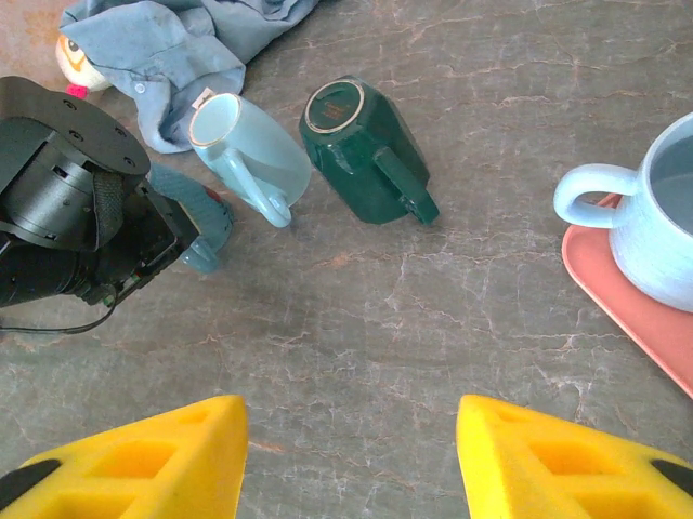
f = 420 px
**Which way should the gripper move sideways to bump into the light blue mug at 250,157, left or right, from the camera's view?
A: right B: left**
B

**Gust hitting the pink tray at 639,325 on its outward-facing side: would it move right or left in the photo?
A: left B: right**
A

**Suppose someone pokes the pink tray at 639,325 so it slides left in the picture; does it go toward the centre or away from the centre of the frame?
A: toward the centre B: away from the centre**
A

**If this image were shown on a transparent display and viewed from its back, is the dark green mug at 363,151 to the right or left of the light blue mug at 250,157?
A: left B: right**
A

